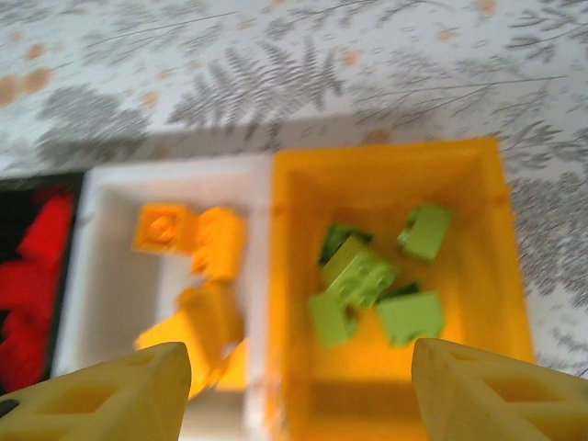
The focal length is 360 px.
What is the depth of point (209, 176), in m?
0.212
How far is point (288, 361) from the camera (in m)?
0.178
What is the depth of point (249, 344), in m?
0.180
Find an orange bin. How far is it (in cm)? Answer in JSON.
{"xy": [347, 390], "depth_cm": 23.2}
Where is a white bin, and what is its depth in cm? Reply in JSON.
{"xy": [121, 289], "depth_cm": 23.6}
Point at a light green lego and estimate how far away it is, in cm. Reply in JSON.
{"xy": [411, 316], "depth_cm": 19.0}
